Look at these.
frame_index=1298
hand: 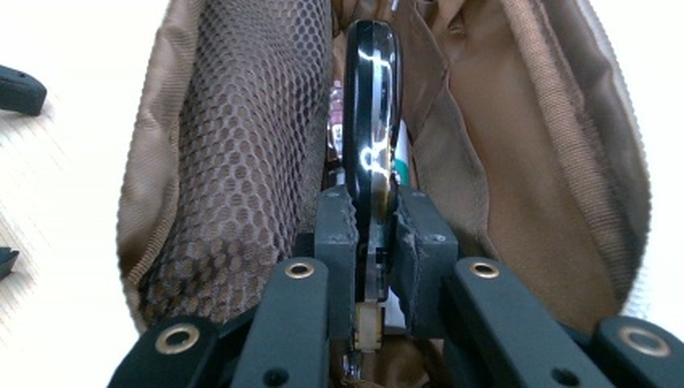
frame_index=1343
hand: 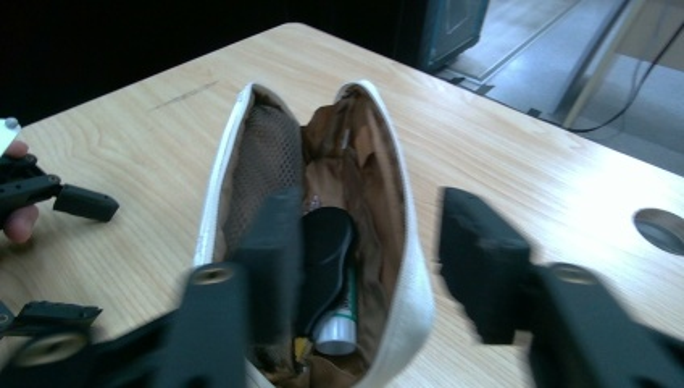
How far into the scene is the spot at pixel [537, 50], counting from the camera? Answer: 187.8 cm
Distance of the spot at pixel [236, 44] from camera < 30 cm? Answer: no
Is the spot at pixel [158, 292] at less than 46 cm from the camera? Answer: yes
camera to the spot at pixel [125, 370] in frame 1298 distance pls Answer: 5.0 cm
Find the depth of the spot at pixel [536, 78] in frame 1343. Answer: 169.1 cm
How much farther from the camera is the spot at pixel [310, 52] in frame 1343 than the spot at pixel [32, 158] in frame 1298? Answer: 32.0 cm
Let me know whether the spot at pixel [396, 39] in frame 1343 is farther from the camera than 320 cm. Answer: no
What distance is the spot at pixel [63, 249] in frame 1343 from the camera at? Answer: 27.4 cm
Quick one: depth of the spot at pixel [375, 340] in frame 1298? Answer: 9.1 cm
